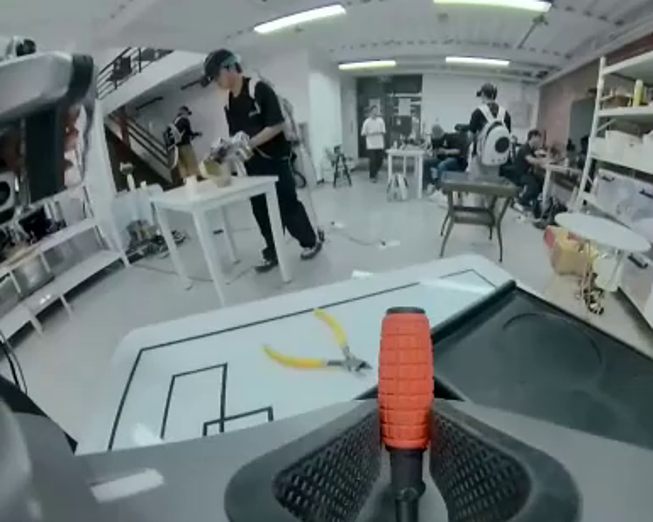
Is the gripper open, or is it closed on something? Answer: Closed on something
When you look at this photo, can you tell me which of the two, the point at (x=216, y=231) or the point at (x=229, y=344), is positioned farther away from the camera that took it? Answer: the point at (x=216, y=231)
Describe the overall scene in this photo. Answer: A gripper is in the foreground above a white work surface marked with black lines, with a tool and a dark tray on it. Behind it is a bright, busy workshop where several people stand or sit around tables. There are shelves on the right and a staircase on the left.
depth of the box at (x=611, y=375)
A rough figure will do. Say it as you would aloud. Answer: four inches
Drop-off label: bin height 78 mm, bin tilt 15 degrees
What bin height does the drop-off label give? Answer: The label gives a bin height of 78 mm.
What is the direct line distance between the point at (x=482, y=158) and the table at (x=189, y=341)? A rough figure will do. Say it as you would aloud. Answer: one hundred nine inches
Work out how far the table at (x=189, y=341) is from the camera's viewpoint. A rough figure will do. Say it as you would aloud. Answer: thirteen inches
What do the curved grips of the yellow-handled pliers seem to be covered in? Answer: Plastic or rubber
